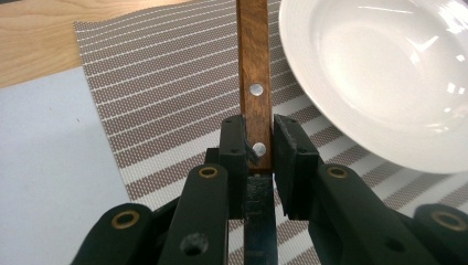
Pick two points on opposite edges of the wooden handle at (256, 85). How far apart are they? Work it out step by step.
Physical span ≈ 1.3 cm
Opposite edges: (239, 86), (270, 85)
Apparent span = √((270 − 239)² + (86 − 85)²) = 31 px
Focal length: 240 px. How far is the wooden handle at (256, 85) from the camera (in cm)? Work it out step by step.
Depth = focal length × physical span ÷ apparent span = 240 × 1.3 ÷ 31 = 10.1 cm
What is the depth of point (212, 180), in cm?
6.7
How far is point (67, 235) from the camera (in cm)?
14.3
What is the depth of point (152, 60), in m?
0.194
